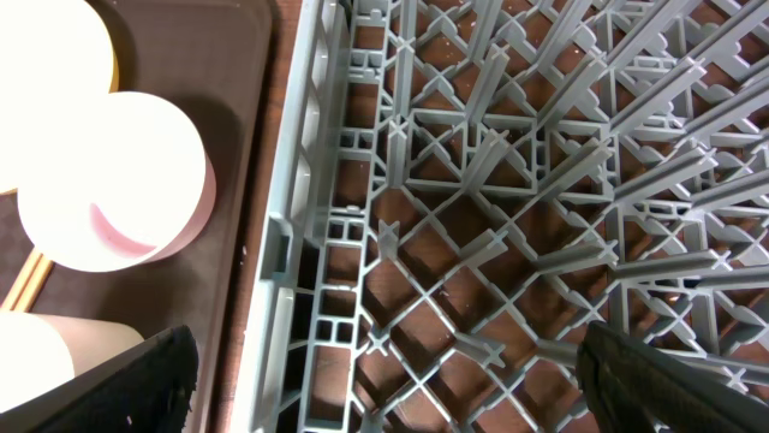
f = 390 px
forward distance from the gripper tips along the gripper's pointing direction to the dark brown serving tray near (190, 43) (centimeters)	27.9
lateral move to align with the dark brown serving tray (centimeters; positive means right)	-16.0
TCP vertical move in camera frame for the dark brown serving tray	up
